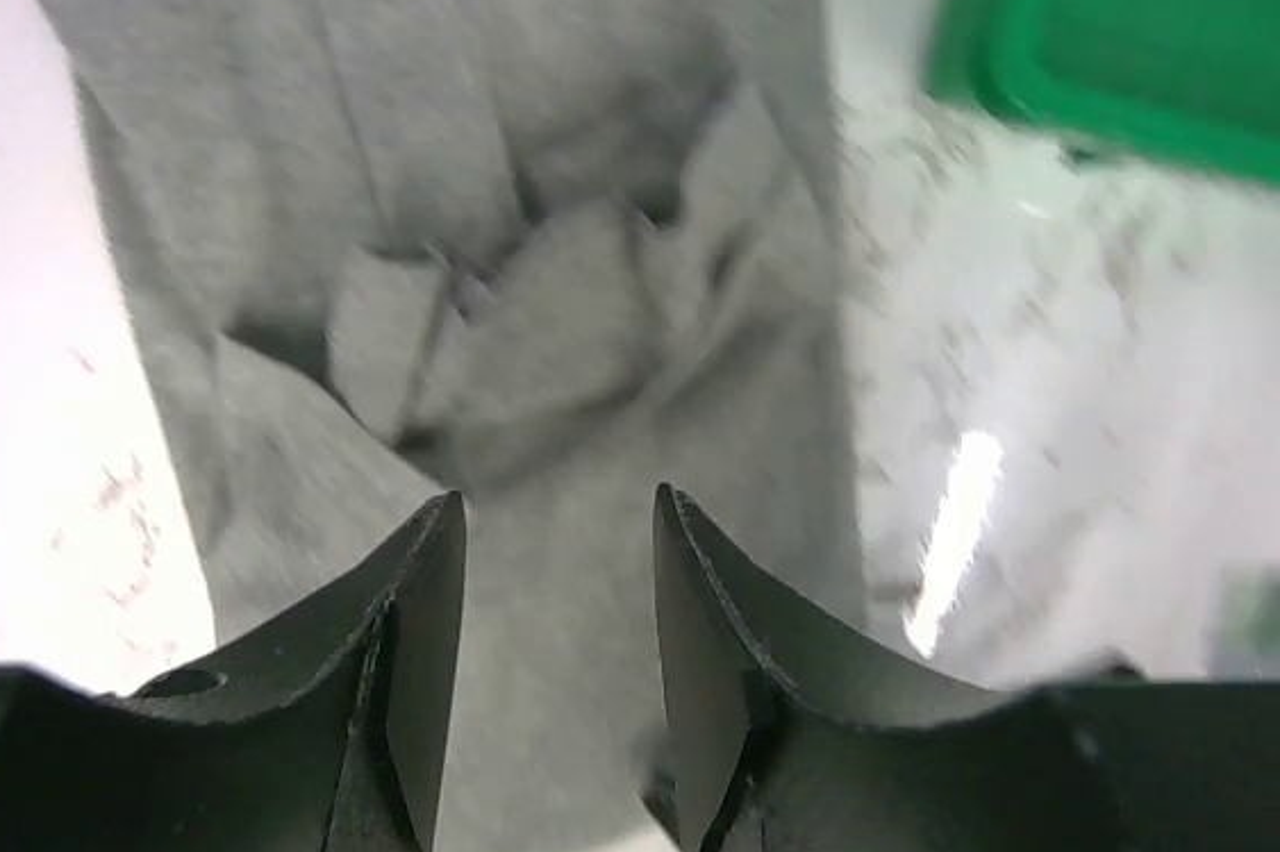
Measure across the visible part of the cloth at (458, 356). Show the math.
True span ≈ 20.9 cm
Edge pixels: (151, 383), (835, 324)
Apparent span = sqrt((835 - 151)^2 + (383 - 324)^2) = 687 px
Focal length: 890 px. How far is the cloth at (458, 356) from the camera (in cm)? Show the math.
Distance from the camera = focal length * true span / apparent span = 890 * 20.9 / 687 = 27.1 cm
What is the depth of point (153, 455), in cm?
26.5
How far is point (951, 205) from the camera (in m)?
0.283
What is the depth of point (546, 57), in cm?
25.7
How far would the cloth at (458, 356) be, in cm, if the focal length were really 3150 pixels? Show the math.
Distance from the camera = focal length * true span / apparent span = 3150 * 20.9 / 687 = 95.8 cm
